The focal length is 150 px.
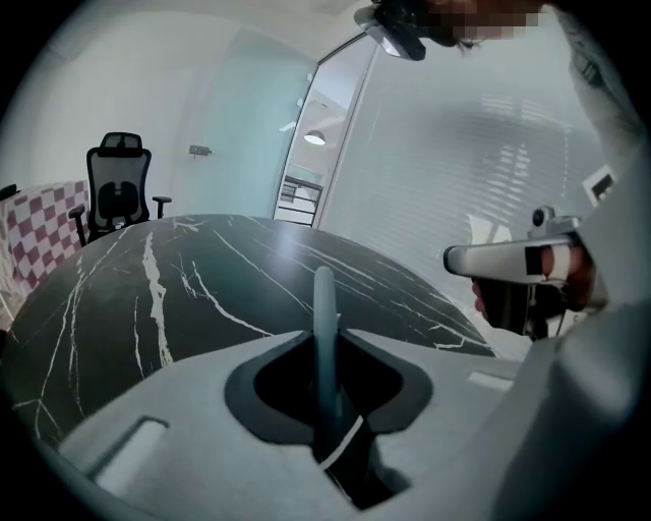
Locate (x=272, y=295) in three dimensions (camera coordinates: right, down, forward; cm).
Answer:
(-7.2, 4.9, 19.4)

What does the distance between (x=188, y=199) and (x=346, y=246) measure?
4.942 ft

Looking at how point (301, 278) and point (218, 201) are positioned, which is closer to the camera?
point (301, 278)

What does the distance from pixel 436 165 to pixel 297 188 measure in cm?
185.5

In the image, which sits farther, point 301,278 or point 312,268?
point 312,268

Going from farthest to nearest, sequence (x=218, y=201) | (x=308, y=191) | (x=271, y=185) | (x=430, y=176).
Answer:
(x=308, y=191) → (x=271, y=185) → (x=218, y=201) → (x=430, y=176)

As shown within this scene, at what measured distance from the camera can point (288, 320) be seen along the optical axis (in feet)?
0.545

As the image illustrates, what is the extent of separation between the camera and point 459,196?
0.369 m

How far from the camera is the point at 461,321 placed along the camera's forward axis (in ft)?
0.856

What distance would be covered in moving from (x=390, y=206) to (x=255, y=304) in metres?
0.578

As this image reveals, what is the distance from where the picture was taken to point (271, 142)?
1242 mm

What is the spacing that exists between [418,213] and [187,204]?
1.720 meters

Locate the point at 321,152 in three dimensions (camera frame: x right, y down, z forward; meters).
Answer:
(-0.075, -1.885, 2.392)

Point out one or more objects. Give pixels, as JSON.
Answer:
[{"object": "office chair", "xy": [120, 183]}, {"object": "cloth", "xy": [36, 229]}]

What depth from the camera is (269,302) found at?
0.181 m

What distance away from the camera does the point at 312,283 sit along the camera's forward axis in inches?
9.91

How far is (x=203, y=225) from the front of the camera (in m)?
0.325

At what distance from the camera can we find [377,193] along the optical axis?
59.7 centimetres
